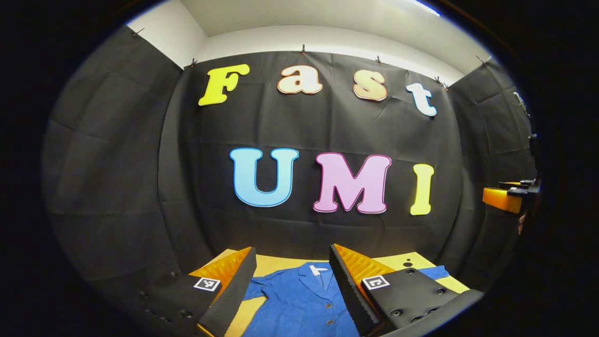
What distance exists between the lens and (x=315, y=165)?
30.63 inches

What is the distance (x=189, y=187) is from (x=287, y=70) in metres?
0.949

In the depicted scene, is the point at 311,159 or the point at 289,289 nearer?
the point at 289,289

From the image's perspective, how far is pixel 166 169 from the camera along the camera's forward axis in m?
0.744

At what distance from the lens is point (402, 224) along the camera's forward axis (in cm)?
72.1

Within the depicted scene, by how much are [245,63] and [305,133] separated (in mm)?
661

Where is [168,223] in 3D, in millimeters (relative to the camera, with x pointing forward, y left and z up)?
(701, 760, -352)

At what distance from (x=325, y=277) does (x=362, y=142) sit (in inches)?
28.86

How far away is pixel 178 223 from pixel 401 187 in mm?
1264

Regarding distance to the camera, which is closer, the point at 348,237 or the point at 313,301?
the point at 313,301

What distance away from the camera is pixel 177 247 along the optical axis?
70.5 cm

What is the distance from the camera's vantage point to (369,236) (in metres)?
0.733

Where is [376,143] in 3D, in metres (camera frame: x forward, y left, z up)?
(0.751, -0.378, 0.141)

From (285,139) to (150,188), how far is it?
810 mm

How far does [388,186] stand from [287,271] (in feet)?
2.194

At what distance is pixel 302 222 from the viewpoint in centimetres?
78.2

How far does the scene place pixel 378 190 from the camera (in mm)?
730

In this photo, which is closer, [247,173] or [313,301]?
[313,301]

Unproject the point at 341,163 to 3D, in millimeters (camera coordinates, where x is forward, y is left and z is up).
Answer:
(756, -192, 27)

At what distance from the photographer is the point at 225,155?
2.616ft

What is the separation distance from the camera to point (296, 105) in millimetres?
785
